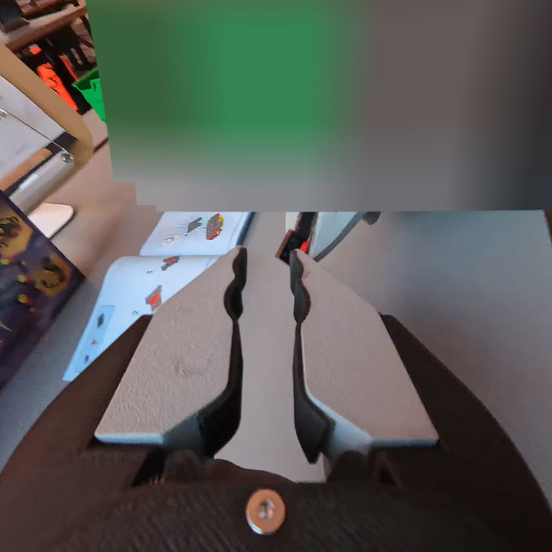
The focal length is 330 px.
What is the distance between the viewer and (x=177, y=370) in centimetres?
7.6

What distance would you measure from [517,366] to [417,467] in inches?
6.53

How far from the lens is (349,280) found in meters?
0.249

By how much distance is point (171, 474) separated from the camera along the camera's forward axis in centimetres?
5.6

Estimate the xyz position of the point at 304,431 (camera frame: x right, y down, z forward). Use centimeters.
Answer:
(0.6, 3.7, 7.6)

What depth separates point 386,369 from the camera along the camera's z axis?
7.8cm

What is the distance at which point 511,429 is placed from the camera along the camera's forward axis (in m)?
0.164

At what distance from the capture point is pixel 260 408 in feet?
0.650

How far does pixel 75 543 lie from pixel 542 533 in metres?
0.070

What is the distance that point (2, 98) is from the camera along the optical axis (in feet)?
1.100

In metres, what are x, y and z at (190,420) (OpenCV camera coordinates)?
(-0.017, 0.029, 0.066)

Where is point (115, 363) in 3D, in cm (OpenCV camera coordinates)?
(-3.9, 2.1, 7.8)

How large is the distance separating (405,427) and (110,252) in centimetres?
34.3

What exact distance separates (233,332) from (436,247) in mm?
214

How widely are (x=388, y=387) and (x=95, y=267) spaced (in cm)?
33.2

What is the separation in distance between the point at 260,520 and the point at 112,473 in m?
0.027

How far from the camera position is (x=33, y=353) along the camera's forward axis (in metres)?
0.268

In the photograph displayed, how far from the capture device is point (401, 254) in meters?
0.255
